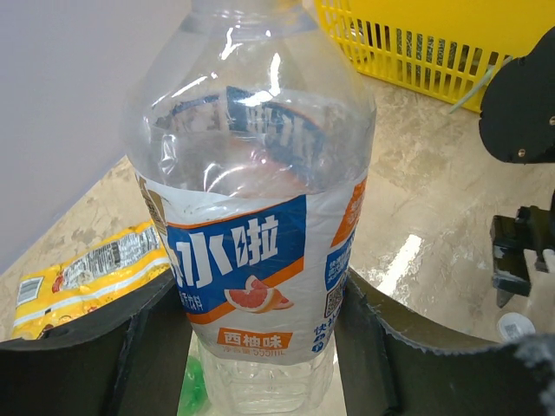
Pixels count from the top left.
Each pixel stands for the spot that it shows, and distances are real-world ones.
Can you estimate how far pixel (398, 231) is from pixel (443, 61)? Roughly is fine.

0.23 meters

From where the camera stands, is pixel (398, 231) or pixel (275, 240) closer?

Pixel (275, 240)

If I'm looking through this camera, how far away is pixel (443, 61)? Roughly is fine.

0.43 meters

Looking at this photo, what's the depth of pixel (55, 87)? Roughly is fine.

0.50 meters

